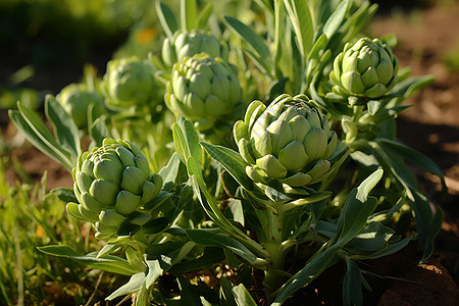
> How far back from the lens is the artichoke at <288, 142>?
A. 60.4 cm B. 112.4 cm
A. 60.4 cm
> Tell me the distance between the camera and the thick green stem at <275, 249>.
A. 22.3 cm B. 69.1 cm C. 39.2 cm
B. 69.1 cm
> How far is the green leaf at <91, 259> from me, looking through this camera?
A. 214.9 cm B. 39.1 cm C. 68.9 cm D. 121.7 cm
C. 68.9 cm
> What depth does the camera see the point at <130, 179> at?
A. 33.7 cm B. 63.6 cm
B. 63.6 cm
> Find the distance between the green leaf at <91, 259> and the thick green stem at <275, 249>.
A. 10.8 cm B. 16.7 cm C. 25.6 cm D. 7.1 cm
B. 16.7 cm
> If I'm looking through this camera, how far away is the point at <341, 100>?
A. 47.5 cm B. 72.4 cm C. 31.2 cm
B. 72.4 cm
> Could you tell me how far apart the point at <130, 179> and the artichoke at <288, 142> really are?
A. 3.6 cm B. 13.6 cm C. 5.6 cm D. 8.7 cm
B. 13.6 cm
